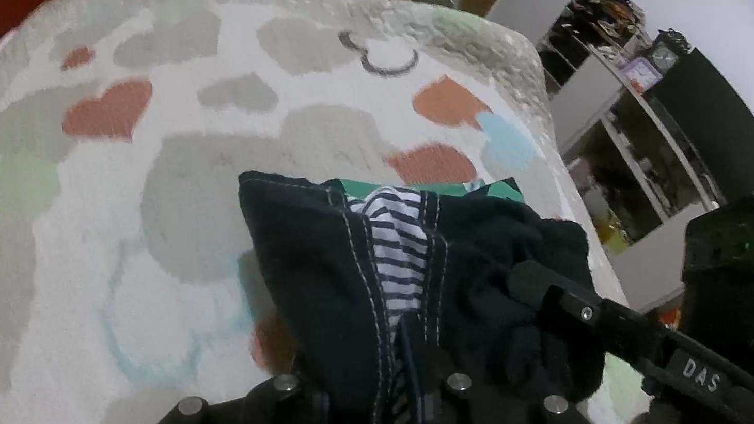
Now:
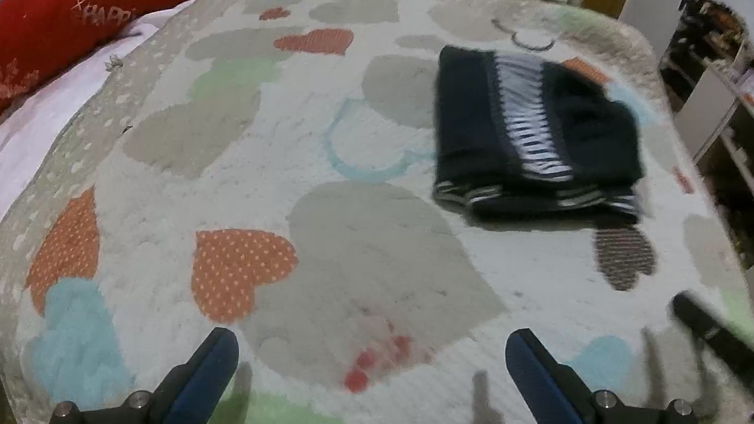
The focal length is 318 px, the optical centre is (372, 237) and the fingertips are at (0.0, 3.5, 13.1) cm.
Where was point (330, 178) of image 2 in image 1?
[120, 390]
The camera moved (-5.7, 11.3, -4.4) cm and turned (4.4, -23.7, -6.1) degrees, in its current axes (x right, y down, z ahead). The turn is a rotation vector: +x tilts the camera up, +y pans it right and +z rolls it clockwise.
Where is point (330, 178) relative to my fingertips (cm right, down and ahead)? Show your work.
In image 1: (120, 390)
Lens distortion: too large to triangulate
Depth by eye ≈ 19.2 cm
Right of the camera = (x − centre x) × depth ÷ focal length = (330 − 372) × 19.2 ÷ 318 = -2.5 cm
Down from the camera = (y − centre y) × depth ÷ focal length = (178 − 237) × 19.2 ÷ 318 = -3.6 cm
From the fingertips = (right, down, depth) − fingertips = (-2.5, -3.6, 19.2) − (0.0, 3.5, 13.1) = (-2.5, -7.1, 6.1) cm
Between the fingers? no
